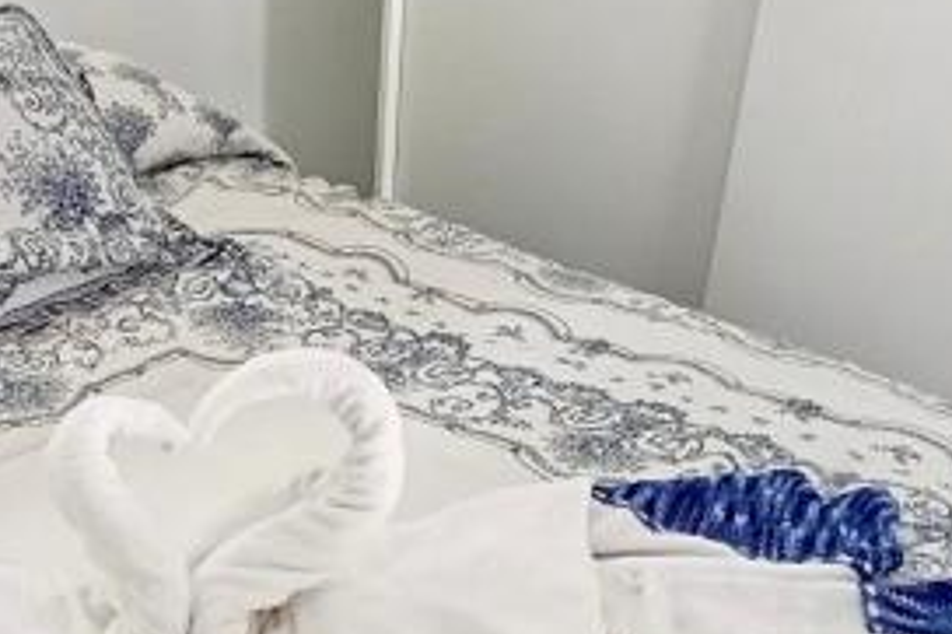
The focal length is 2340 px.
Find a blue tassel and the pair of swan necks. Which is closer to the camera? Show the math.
Blue tassel: pixel (771, 516), depth ≈ 144.7 cm
Pair of swan necks: pixel (250, 541), depth ≈ 130.7 cm
Comparison: 130.7 < 144.7
Closer: pair of swan necks
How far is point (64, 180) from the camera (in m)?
1.78
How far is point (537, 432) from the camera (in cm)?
159.9
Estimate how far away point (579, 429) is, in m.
1.60
